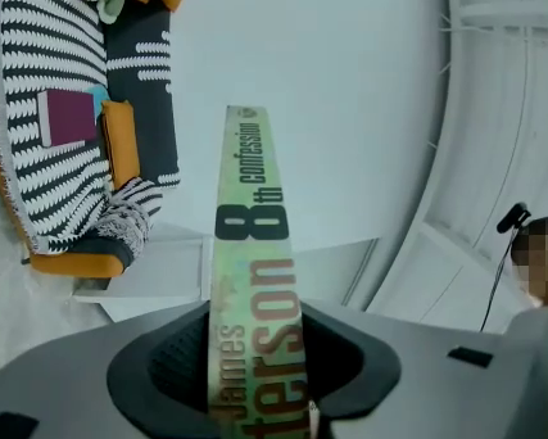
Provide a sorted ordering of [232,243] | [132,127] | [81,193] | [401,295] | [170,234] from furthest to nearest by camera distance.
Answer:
[401,295]
[170,234]
[132,127]
[81,193]
[232,243]

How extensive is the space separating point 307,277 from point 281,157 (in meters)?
1.412

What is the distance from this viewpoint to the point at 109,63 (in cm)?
53.3

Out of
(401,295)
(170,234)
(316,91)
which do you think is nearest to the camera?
(316,91)

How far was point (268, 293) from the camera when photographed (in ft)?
0.324

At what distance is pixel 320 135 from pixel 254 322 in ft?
4.168

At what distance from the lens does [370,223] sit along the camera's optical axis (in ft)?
5.674

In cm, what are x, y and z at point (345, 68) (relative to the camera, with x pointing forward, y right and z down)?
(99.5, 47.2, -93.0)

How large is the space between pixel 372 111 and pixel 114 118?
1.522 m

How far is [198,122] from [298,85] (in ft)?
2.001

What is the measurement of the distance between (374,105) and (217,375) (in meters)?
1.577

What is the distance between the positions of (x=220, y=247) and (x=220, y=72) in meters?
1.083

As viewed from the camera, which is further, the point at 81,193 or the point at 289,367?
the point at 81,193

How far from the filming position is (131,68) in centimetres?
59.4

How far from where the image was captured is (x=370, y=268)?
2272 mm

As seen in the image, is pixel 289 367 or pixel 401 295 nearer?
pixel 289 367

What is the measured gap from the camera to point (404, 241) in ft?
6.169

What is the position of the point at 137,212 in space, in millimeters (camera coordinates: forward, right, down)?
(657, -534, -24)

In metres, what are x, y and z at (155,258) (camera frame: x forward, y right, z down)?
(1.083, -0.738, 0.256)

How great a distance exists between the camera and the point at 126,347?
55 mm

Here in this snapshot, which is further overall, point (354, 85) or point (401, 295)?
point (401, 295)

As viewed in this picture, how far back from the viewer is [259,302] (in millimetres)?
96

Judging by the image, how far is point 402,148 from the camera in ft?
4.653
